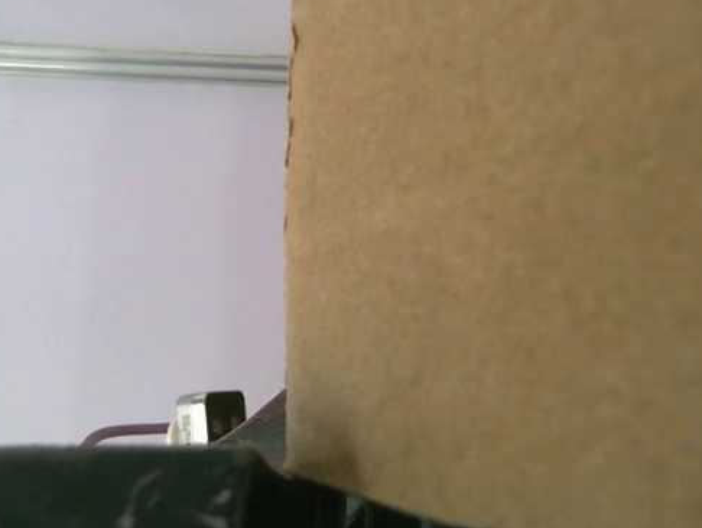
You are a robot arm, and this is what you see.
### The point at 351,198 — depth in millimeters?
It's 67 millimetres away.

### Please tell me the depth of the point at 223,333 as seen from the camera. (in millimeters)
I'd estimate 750 millimetres.

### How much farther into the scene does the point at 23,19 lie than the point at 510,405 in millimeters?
668 millimetres farther.

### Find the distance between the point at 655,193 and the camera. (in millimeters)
The camera is 48 millimetres from the point at 655,193.

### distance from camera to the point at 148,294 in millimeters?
750 millimetres.

